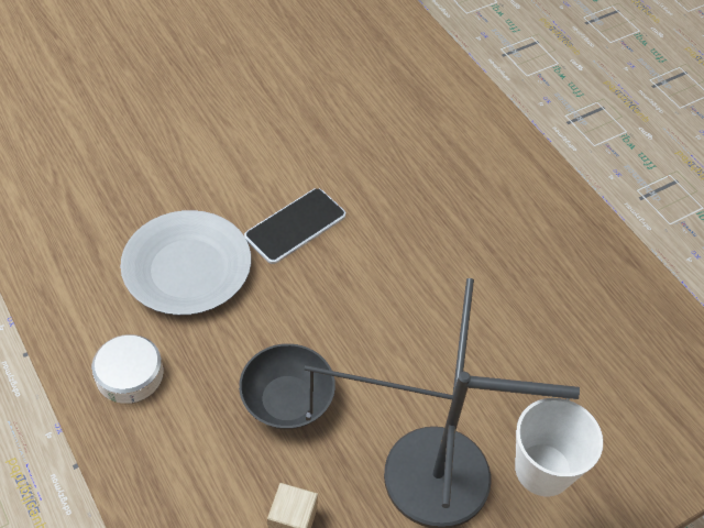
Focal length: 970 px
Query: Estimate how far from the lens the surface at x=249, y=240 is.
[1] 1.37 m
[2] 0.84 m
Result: [1]
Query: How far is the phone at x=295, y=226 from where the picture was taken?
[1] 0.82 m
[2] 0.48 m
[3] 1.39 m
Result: [3]
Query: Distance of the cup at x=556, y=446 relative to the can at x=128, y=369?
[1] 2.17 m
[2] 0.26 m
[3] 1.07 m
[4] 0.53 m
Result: [4]
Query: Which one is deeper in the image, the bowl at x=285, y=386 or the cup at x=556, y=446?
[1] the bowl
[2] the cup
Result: [1]
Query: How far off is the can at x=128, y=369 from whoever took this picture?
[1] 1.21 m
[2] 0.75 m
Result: [1]
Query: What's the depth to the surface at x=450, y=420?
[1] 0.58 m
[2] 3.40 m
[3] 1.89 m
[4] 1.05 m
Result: [4]
